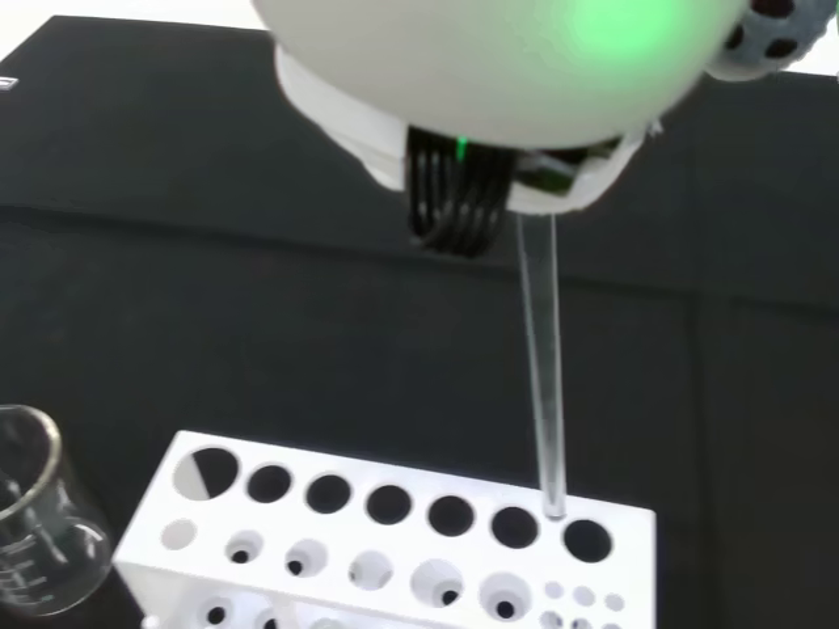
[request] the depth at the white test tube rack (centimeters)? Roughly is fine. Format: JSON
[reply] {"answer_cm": 36}
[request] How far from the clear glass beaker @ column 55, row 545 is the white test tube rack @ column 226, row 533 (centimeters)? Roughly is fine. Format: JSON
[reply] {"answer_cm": 10}
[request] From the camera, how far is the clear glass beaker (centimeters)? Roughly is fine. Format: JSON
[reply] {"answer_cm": 39}
